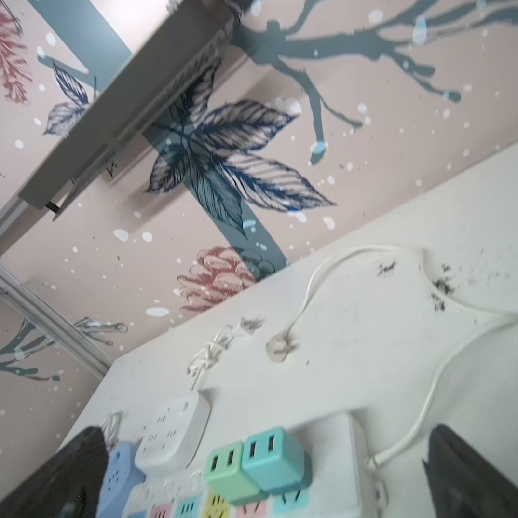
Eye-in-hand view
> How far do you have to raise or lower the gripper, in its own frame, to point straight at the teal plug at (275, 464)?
down by 158 millimeters
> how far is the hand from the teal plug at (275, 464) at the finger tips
183 millimeters
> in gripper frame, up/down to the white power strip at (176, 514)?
down by 282 millimeters
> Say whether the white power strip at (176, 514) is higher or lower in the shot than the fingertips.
lower
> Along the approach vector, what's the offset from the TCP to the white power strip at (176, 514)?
123 millimeters
